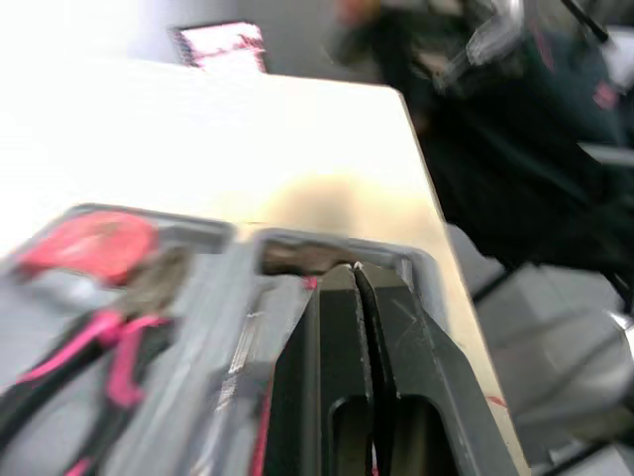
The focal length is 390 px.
### What's the camera's distance to the spot at (254,415)?
16.3 cm

### the camera and the spot at (313,258) more than 30 cm apart? (yes/no)
no

### depth from camera for the spot at (541,218)
81.4 cm

### What depth does the camera see the spot at (48,243) at?
22.6 cm

### From this vantage point, how far off is the spot at (619,146)?
77.9 cm

